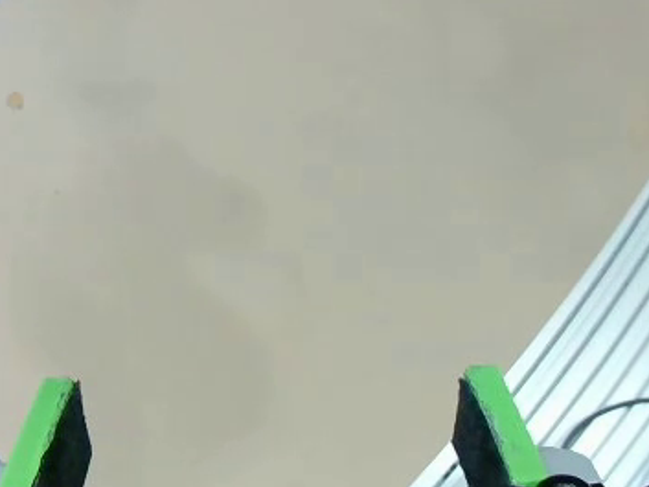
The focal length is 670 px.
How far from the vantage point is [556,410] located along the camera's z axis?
2.187 feet

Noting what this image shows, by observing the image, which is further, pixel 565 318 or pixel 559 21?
pixel 565 318

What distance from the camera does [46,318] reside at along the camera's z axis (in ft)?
1.822

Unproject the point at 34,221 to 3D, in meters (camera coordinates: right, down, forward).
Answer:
(-0.262, -0.018, 0.564)

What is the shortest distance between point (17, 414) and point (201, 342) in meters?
0.188

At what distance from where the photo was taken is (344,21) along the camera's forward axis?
573 millimetres

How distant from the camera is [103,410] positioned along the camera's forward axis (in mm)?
546

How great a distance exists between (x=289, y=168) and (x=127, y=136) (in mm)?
148

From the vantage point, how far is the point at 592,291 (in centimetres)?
67.8

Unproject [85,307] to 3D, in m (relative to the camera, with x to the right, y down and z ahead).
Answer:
(-0.208, 0.058, 0.556)

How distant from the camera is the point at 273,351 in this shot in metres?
0.548

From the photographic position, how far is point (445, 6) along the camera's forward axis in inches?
22.53

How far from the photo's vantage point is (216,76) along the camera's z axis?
0.572 m

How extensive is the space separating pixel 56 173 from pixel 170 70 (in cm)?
14.0

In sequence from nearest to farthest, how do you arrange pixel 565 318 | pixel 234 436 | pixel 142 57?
pixel 234 436 → pixel 142 57 → pixel 565 318

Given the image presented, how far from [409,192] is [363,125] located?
0.226 feet

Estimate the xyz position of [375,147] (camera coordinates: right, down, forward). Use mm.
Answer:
(44, -81, 562)

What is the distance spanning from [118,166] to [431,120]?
0.908 ft

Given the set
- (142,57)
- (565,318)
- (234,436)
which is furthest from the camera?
(565,318)

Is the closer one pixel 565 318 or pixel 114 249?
pixel 114 249

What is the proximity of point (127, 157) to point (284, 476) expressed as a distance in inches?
12.12

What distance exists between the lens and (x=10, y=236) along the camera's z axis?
1.850ft
